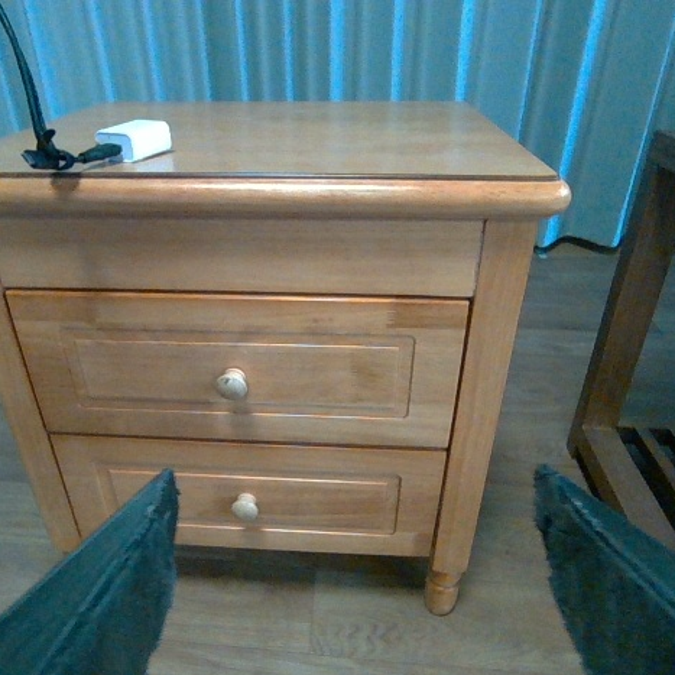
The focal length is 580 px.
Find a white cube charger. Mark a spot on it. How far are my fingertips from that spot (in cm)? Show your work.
Where the fingertips would meet: at (345, 482), depth ~ 10.0 cm
White cube charger: at (143, 138), depth ~ 44.1 cm
Ahead = object depth - fingertip depth = 44.1 - 10.0 = 34.1 cm
Right of the fingertips ~ -12.9 cm
Down from the fingertips ~ -18.9 cm
Distance = sqrt(ahead**2 + right**2 + down**2) = sqrt(34.1**2 + (-12.9)**2 + (-18.9)**2) = 41.1 cm
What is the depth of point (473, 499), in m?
0.56
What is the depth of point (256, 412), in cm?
52.1
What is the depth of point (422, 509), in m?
0.57
